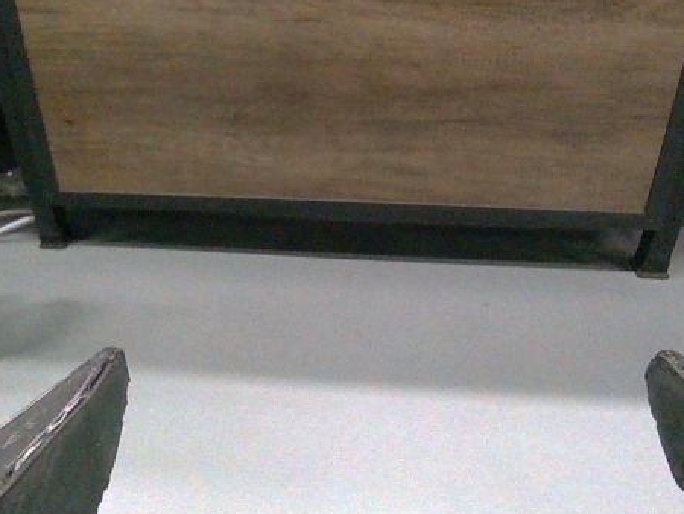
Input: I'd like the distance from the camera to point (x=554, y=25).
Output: 81.0 centimeters.
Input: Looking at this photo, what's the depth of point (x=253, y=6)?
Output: 82.4 centimeters.
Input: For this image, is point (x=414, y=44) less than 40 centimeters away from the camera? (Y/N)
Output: N.
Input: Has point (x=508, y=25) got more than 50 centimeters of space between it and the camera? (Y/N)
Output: Y.
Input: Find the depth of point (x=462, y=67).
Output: 85.0 centimeters.
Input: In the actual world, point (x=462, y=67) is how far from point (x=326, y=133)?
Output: 22.2 centimeters.
